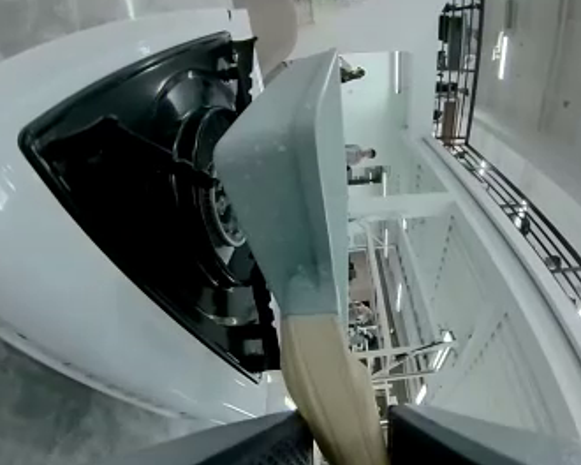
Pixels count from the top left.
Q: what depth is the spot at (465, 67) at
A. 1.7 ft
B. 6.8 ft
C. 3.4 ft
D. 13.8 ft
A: D.
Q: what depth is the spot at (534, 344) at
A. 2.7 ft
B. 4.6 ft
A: B.
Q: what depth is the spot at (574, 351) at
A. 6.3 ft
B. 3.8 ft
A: B.
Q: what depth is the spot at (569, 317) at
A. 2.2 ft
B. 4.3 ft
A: B.
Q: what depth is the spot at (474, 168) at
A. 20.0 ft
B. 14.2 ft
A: B.
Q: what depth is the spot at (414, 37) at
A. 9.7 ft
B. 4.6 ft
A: A.
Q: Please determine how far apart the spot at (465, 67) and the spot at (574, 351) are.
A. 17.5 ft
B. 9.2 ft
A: A.
